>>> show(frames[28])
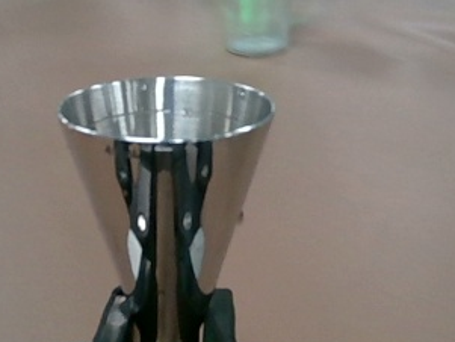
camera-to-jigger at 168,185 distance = 11.7 centimetres
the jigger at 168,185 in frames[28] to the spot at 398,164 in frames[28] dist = 32.4 centimetres
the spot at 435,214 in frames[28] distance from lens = 35.9 centimetres
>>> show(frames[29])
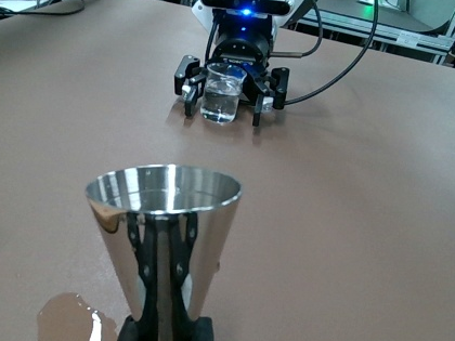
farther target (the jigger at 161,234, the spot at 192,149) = the spot at 192,149
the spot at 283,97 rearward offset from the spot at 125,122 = 9.1 centimetres
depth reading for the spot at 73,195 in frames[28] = 38.8 centimetres
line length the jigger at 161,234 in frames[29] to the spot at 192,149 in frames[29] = 34.2 centimetres
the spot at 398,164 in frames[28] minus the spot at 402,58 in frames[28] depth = -18.7 centimetres
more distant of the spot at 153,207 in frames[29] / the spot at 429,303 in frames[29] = the spot at 429,303 in frames[29]
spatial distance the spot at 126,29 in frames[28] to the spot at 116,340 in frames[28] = 64.1 centimetres
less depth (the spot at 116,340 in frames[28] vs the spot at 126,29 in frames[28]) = the spot at 116,340 in frames[28]
